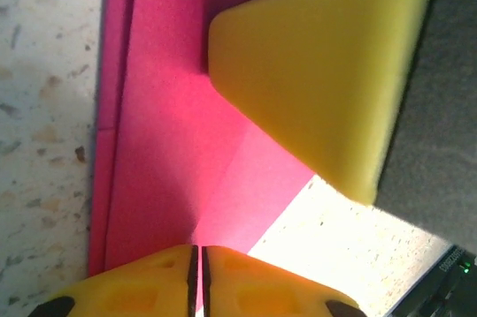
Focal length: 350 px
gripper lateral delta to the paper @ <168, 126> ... left: 0.7 cm
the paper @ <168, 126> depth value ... 7.3 cm
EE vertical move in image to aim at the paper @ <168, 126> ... up
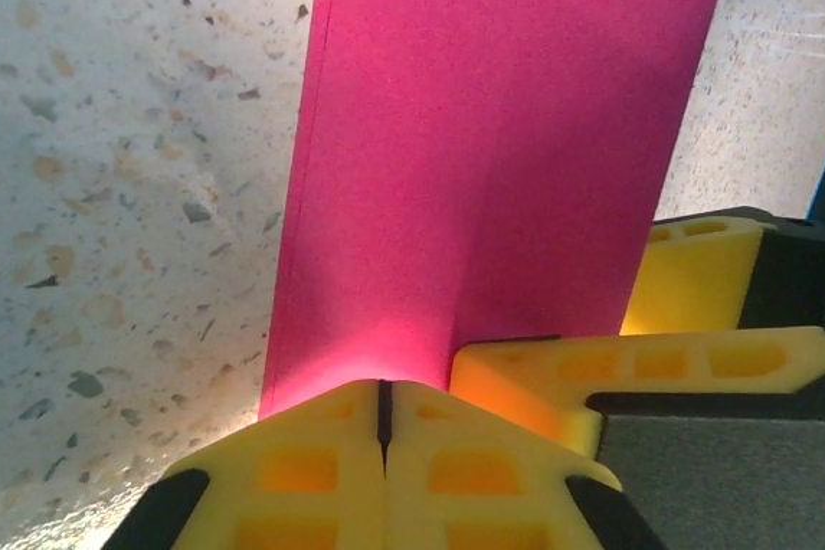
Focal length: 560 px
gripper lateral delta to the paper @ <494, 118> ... right: 1.9 cm
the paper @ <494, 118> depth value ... 10.3 cm
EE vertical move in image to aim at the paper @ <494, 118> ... up
